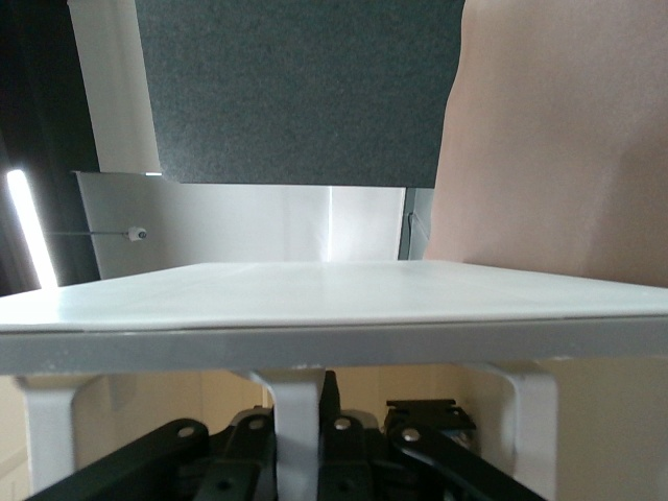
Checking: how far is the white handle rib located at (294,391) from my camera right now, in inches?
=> 4.4 in
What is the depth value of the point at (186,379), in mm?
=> 184 mm
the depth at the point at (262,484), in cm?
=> 8.8 cm
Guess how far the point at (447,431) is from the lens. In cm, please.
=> 16.4 cm
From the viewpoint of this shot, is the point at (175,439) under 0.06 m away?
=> no
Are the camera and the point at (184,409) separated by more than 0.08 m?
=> yes
